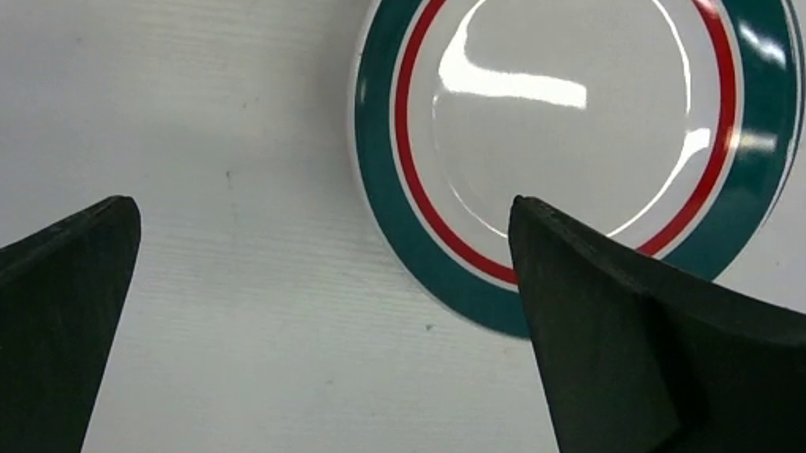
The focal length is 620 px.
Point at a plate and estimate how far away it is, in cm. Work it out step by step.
Position in the image: (580, 45)
Edges: (354, 155), (795, 20)
Apparent span = √((795 − 354)² + (155 − 20)²) = 461 px
Actual span ≈ 20.3 cm
Depth = focal length × actual span ÷ apparent span = 620 × 20.3 ÷ 461 = 27.3 cm
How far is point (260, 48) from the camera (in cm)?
28.3
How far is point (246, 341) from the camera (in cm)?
29.7
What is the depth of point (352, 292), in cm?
30.1
